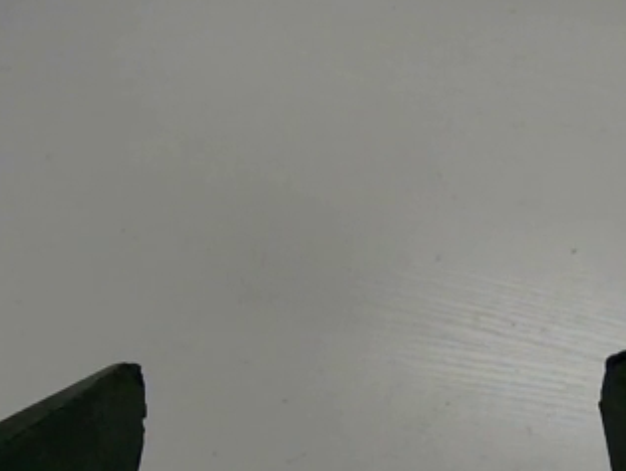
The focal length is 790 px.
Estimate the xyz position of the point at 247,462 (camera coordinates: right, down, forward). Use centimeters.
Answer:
(-3.7, 13.1, 45.5)

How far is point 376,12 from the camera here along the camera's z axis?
0.571m

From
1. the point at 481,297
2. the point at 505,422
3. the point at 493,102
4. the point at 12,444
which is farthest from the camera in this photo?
the point at 493,102

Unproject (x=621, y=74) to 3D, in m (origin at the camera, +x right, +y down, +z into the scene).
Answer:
(0.215, -0.113, 0.533)

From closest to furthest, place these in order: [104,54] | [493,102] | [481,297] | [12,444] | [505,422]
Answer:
1. [12,444]
2. [505,422]
3. [481,297]
4. [493,102]
5. [104,54]

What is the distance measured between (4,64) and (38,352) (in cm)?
21.6

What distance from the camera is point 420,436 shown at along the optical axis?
0.450 meters

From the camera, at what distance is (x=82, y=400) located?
0.410 feet

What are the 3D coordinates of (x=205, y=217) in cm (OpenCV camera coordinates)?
(-6.8, -1.1, 51.9)

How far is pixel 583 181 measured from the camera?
0.504 meters

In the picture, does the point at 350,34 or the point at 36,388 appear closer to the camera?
the point at 36,388

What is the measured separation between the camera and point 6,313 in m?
0.506

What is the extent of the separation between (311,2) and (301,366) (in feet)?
0.881

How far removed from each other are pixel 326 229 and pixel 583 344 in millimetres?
176

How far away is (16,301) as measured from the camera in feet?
1.669

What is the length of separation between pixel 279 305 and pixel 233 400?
0.064m

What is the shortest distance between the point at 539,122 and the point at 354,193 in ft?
0.445

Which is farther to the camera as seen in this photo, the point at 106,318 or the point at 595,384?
the point at 106,318

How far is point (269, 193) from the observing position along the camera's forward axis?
52.1cm

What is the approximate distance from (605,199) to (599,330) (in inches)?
3.54

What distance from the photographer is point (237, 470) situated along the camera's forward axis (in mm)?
454

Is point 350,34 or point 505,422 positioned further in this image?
point 350,34

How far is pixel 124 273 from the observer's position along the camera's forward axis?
50.9 cm
